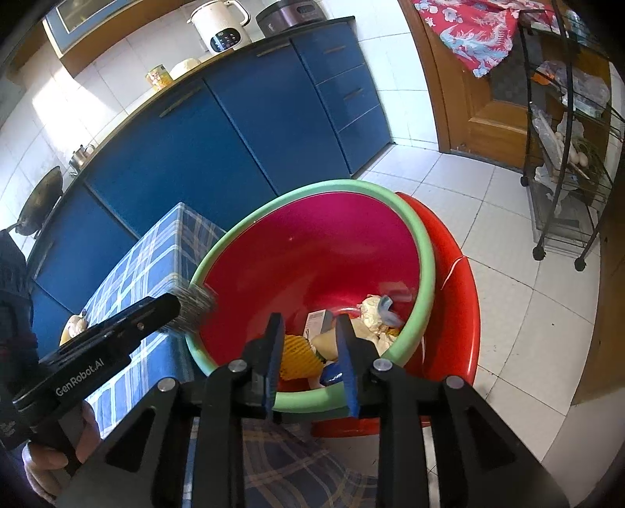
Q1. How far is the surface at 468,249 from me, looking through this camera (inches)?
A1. Close to 27.0 inches.

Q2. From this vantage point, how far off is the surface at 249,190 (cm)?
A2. 80.2 centimetres, roughly.

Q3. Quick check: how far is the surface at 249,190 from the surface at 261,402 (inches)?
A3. I get 32.0 inches.

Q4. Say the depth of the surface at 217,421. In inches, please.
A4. About 2.0 inches from the camera.

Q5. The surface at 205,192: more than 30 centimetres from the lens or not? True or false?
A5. true

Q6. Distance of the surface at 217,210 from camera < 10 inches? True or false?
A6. false

